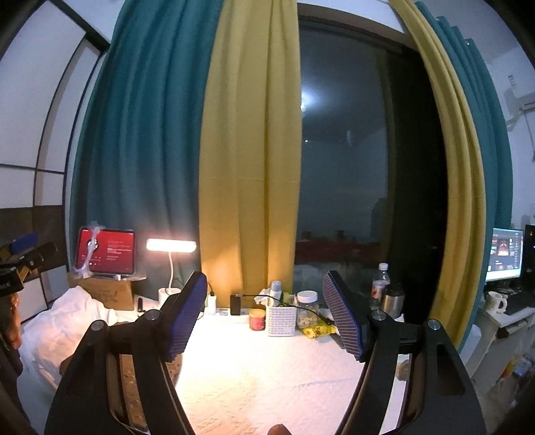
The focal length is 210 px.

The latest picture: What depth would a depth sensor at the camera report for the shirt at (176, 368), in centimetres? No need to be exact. 38 centimeters.
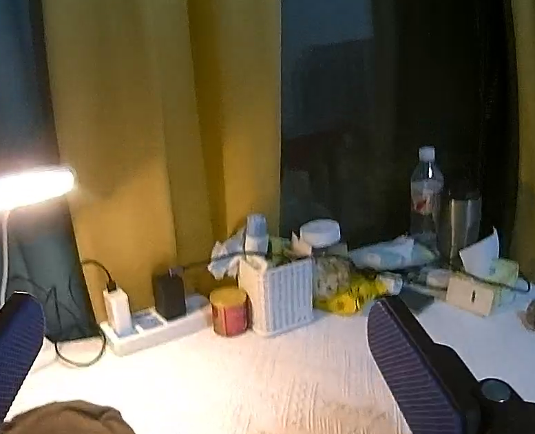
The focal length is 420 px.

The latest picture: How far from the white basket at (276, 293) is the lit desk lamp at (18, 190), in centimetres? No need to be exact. 38 centimeters.
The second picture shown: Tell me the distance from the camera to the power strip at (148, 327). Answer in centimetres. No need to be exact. 61 centimeters.
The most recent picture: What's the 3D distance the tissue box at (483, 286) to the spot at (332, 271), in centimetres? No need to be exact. 25 centimeters.
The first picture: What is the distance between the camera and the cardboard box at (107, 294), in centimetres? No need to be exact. 53 centimeters.
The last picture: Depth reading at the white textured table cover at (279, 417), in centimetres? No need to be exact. 46 centimeters.
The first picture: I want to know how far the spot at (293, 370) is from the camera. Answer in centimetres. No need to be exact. 42 centimeters.
